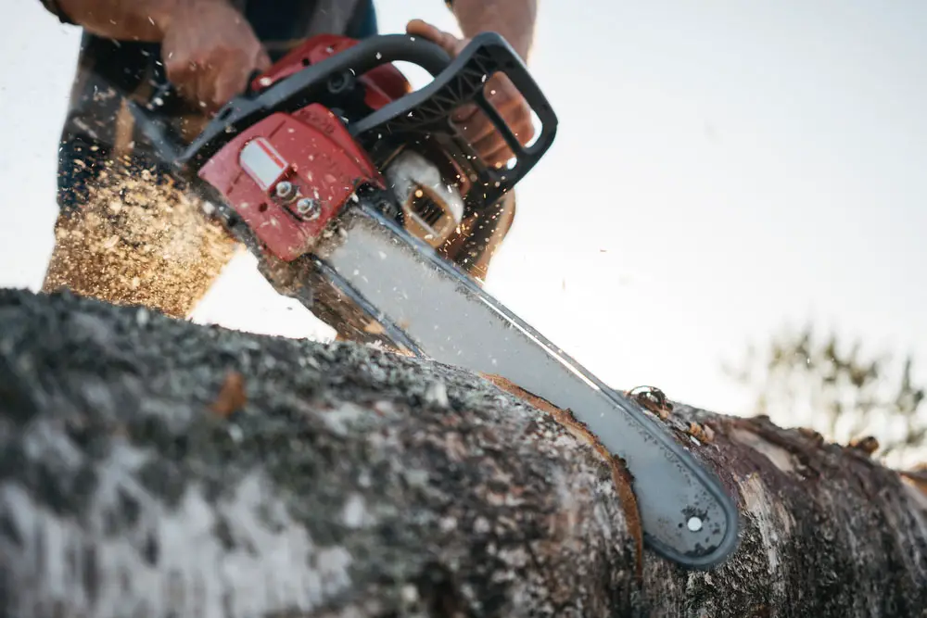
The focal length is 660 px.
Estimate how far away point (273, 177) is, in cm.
56.2
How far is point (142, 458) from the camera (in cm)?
19.9
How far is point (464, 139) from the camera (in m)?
0.601
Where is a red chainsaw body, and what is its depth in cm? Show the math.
Position in the image: (298, 158)
Endpoints: (254, 233), (354, 42)
Size in pixels = √((354 - 254)² + (233 - 42)²) = 216 px
Physical size ≈ 18.4 cm
Distance from the camera = focal length × physical size / size in pixels = 660 × 18.4 / 216 = 56.2 cm
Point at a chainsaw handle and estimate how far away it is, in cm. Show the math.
Position in the image: (458, 94)
Endpoints: (349, 127), (552, 112)
Size in pixels = √((552 - 349)² + (127 - 112)²) = 204 px
Physical size ≈ 17.4 cm
Distance from the camera = focal length × physical size / size in pixels = 660 × 17.4 / 204 = 56.3 cm
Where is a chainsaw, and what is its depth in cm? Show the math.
Position in the image: (390, 218)
Endpoints: (256, 79), (733, 547)
Size in pixels = √((733 - 256)² + (547 - 79)²) = 668 px
Physical size ≈ 56.2 cm
Distance from the camera = focal length × physical size / size in pixels = 660 × 56.2 / 668 = 55.5 cm
